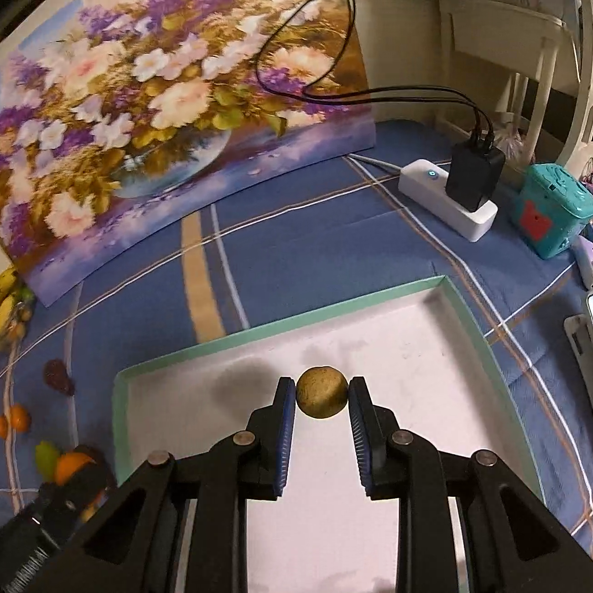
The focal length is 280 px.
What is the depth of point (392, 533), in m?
0.14
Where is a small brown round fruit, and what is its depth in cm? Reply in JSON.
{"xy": [322, 392], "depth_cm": 11.4}
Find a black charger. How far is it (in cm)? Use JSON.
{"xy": [461, 192], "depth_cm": 23.2}
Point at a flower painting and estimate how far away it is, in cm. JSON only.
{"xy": [137, 128], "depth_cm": 22.3}
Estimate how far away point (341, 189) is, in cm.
31.1
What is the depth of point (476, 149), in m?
0.19
